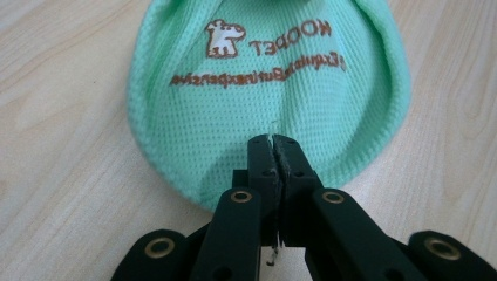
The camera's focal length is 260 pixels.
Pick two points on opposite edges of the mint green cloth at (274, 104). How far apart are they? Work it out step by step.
True size ~ 13.1 cm
Opposite edges: (128, 104), (407, 104)
Size in the image = 407 - 128 = 279 px
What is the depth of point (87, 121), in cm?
11.0
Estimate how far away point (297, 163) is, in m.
0.081
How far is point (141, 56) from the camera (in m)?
0.101
